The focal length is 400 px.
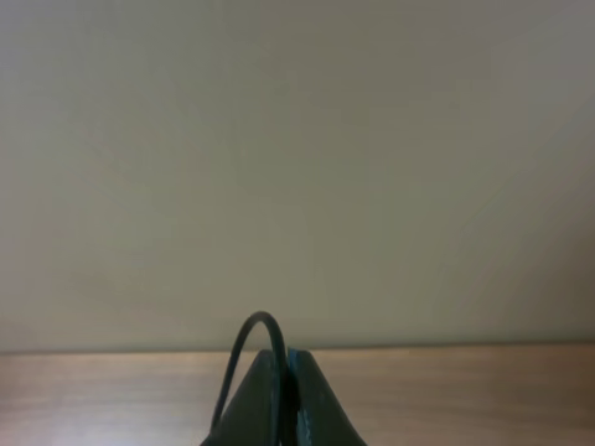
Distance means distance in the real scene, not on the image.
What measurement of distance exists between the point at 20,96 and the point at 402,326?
2.074 feet

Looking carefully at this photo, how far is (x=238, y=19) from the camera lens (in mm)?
395

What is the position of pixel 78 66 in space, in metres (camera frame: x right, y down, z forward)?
(-0.241, -0.173, 0.432)

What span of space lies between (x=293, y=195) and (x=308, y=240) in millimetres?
81

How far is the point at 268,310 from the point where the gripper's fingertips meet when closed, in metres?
0.59

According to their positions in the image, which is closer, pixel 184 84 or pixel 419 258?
pixel 184 84

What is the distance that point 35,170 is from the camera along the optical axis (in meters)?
0.52

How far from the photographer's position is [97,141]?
0.49 metres

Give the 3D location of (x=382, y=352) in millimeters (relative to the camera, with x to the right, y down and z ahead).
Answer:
(144, 221, 688)

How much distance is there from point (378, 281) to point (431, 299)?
3.64 inches

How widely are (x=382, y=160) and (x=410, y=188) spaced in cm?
5.6

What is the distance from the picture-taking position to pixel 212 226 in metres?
0.56

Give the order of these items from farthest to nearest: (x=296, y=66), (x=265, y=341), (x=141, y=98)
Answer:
(x=265, y=341) > (x=141, y=98) > (x=296, y=66)

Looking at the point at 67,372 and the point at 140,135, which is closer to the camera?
the point at 140,135

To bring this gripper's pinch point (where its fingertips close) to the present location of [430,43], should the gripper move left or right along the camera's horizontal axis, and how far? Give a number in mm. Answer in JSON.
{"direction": "right", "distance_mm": 135}

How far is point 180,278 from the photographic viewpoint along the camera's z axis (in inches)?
24.91

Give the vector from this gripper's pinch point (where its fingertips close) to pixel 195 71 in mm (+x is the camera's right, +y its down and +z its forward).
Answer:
(-108, -199, 335)

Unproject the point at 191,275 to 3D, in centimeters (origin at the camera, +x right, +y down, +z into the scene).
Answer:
(-16.7, 8.3, 62.9)

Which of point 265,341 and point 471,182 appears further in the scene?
point 265,341

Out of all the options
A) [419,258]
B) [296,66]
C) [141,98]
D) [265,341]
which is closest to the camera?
[296,66]

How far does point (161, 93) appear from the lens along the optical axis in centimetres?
44.7

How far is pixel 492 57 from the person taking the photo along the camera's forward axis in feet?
1.33

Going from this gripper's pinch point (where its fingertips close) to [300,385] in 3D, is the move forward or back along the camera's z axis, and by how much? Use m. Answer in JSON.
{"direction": "back", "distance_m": 0.021}

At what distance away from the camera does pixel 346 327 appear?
2.247 ft

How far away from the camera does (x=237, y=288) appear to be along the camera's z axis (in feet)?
2.10

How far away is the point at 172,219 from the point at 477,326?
511mm

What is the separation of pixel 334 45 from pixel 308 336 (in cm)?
48.3
